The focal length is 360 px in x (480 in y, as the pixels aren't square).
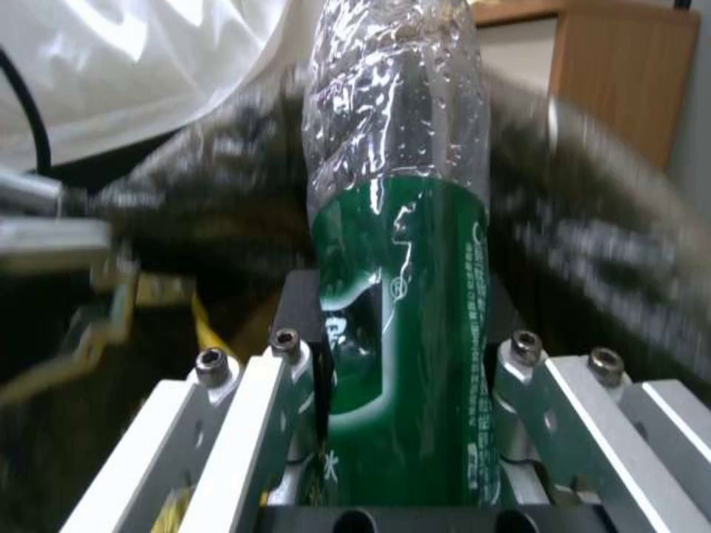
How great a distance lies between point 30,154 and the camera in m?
0.486

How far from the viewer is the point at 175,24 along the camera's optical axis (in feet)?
1.651

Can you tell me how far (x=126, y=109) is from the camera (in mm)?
515

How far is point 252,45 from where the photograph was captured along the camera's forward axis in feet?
1.764

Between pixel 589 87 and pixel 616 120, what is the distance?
0.085 m

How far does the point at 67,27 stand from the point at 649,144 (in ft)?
2.788

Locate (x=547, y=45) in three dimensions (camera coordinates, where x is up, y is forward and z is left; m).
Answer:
(0.189, 0.407, -0.217)

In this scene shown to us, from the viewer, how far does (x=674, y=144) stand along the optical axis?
1.973ft

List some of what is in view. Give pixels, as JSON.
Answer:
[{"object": "bottle", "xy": [404, 296]}]

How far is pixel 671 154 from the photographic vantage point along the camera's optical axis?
60.8 centimetres

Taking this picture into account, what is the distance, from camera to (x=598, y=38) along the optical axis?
1.460 ft

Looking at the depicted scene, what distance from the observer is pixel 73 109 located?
1.601ft

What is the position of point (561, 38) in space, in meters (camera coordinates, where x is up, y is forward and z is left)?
(0.198, 0.413, -0.235)

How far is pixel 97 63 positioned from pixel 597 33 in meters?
0.647

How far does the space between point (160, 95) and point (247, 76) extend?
4.99 inches
